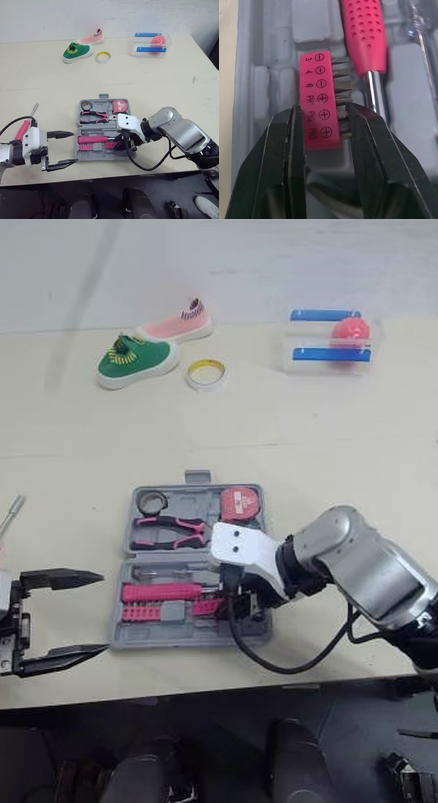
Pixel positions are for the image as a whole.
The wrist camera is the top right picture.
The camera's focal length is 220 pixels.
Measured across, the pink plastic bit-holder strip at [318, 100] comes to 1.7 cm.
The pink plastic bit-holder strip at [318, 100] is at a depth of 10.2 cm.
